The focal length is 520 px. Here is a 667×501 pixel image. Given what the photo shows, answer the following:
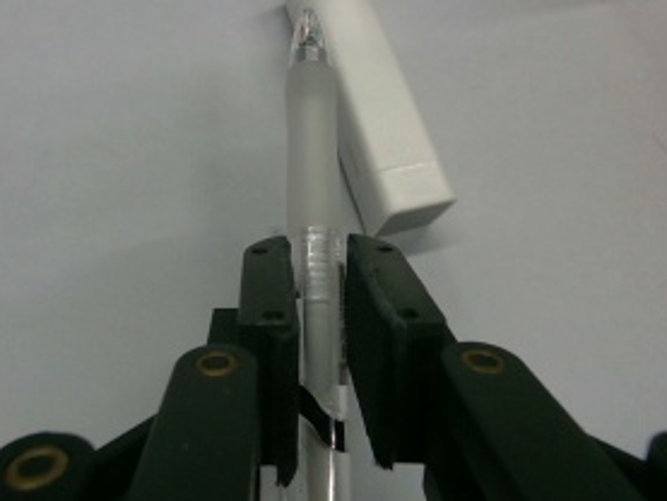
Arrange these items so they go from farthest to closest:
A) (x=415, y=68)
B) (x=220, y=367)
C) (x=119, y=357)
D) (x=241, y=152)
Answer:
(x=415, y=68) > (x=241, y=152) > (x=119, y=357) > (x=220, y=367)

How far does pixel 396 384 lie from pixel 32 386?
90 millimetres

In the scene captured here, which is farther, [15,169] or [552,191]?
[552,191]

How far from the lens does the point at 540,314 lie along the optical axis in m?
0.149

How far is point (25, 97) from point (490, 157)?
0.139m

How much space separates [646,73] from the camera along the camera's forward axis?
18.9 centimetres

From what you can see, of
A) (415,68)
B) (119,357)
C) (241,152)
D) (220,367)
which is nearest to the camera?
(220,367)

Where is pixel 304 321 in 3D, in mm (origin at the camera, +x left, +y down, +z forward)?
(5, 12, 89)

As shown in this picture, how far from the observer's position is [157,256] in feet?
0.435

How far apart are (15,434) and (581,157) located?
6.89 inches

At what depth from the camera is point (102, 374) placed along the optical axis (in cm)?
12.0

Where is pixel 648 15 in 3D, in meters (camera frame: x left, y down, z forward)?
(-0.113, -0.085, 0.200)

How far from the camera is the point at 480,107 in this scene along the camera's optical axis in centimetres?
17.1

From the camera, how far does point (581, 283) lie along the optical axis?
0.508ft

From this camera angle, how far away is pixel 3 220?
0.127 metres

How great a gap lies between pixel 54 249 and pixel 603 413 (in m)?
0.147

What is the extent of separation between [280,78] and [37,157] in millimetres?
75

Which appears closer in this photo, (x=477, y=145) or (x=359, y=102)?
(x=359, y=102)

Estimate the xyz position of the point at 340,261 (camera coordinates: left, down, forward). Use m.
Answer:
(-0.001, 0.002, 0.091)

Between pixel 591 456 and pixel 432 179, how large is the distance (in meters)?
0.087

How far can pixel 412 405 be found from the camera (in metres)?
0.076

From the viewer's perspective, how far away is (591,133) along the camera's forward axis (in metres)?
0.175

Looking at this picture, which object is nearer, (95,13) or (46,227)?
(46,227)
